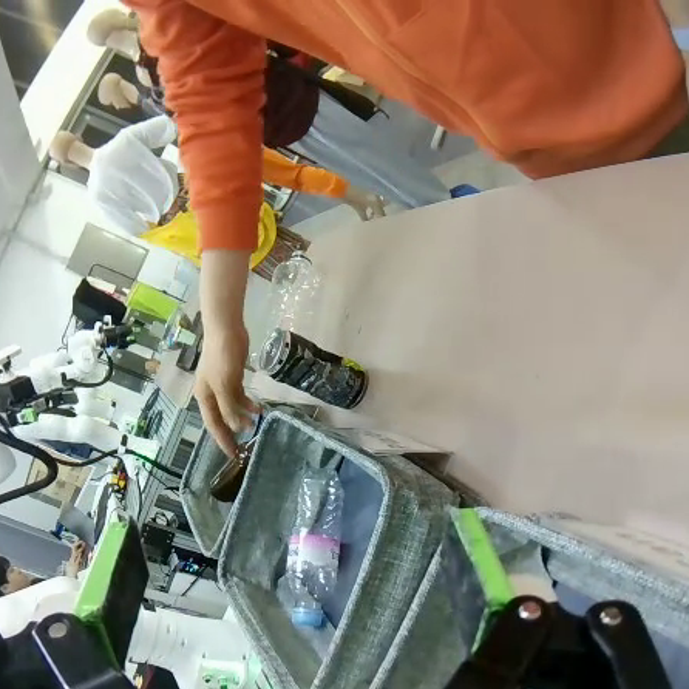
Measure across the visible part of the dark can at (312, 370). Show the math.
Real size ≈ 5.3 cm
Opposite edges: (304, 390), (323, 349)
Apparent size = sqrt((323 - 304)^2 + (390 - 349)^2) = 45 px
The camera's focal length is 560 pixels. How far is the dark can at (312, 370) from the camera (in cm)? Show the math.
Depth = focal length * real size / apparent size = 560 * 5.3 / 45 = 66.0 cm
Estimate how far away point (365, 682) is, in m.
0.393
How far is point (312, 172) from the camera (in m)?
2.733
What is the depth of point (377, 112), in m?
2.032
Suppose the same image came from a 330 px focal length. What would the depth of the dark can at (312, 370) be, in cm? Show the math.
Depth = focal length * real size / apparent size = 330 * 5.3 / 45 = 38.9 cm
